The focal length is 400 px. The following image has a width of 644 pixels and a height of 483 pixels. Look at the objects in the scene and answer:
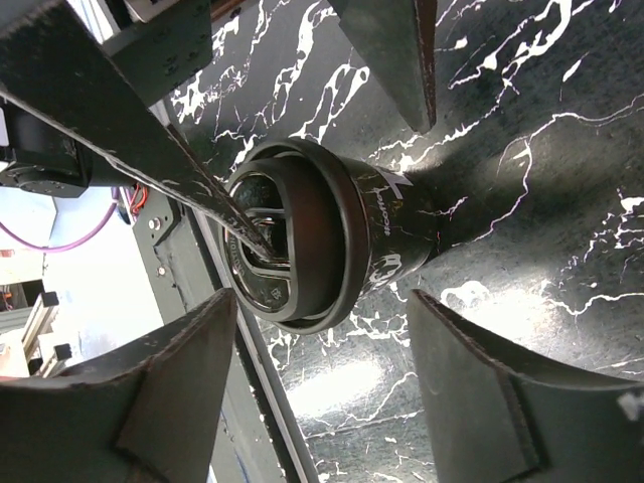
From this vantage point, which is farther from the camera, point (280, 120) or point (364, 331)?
point (280, 120)

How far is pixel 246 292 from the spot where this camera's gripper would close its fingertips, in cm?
4.8

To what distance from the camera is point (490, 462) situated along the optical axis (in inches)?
2.93

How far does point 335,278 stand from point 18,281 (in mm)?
917

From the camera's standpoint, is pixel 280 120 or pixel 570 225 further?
pixel 280 120

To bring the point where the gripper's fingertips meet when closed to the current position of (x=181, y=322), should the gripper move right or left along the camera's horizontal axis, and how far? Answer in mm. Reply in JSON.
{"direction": "left", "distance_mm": 38}

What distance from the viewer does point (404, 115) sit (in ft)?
0.603

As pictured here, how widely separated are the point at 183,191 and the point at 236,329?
280 mm

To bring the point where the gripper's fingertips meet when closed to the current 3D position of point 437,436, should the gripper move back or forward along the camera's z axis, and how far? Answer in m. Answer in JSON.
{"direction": "back", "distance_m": 0.040}

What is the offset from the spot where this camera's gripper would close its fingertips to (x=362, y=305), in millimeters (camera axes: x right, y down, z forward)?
(28, 23, 128)

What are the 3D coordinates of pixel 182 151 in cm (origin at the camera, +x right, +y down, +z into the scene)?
(-4.2, -2.8, 11.6)

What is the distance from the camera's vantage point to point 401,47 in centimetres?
15.3

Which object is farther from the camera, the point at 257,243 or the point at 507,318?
the point at 507,318

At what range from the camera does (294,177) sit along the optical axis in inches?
5.93

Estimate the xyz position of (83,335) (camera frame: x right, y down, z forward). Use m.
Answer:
(-0.420, 0.155, 0.674)

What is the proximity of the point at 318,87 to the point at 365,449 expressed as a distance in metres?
0.267

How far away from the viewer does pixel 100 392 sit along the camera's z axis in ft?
0.194

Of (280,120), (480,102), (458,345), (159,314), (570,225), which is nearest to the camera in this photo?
(458,345)

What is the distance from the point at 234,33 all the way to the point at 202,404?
1.078 feet

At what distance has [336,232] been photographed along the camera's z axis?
151 millimetres

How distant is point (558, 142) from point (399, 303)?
5.07 inches

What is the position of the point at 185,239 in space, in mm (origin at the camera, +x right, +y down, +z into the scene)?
(-150, -6, 420)

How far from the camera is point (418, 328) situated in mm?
130

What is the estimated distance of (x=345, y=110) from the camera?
0.890 ft

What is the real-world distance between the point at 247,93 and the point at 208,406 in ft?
0.946

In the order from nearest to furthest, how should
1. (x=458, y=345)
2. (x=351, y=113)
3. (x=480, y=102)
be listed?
1. (x=458, y=345)
2. (x=480, y=102)
3. (x=351, y=113)

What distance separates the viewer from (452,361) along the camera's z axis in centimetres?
9.6
